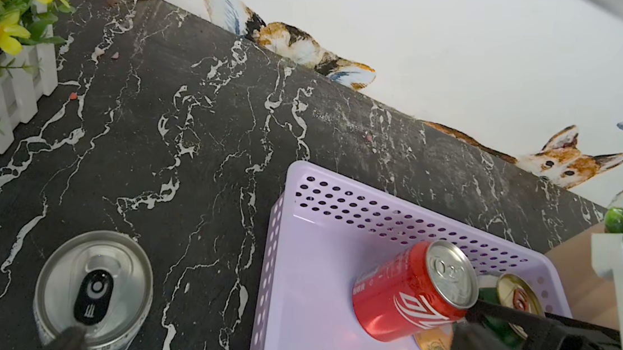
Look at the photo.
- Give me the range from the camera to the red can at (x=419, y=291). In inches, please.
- The red can at (x=419, y=291) sits about 12.6 in away.
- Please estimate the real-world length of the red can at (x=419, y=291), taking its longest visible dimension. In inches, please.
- I make the red can at (x=419, y=291) about 4.8 in.
